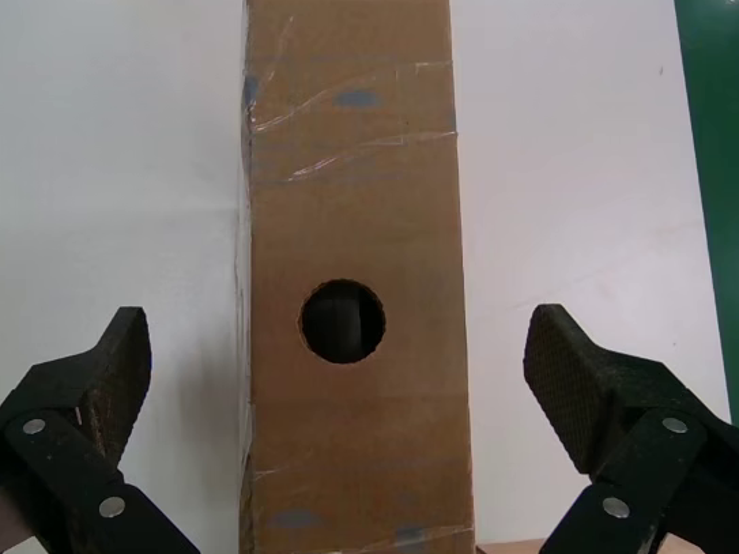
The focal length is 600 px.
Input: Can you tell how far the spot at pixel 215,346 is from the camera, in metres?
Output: 0.346 m.
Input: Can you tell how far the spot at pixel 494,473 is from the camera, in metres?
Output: 0.370 m.
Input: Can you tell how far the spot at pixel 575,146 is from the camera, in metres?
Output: 0.409 m.
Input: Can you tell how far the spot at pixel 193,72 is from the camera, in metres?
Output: 0.364 m.
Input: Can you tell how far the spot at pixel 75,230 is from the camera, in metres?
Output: 0.339 m.
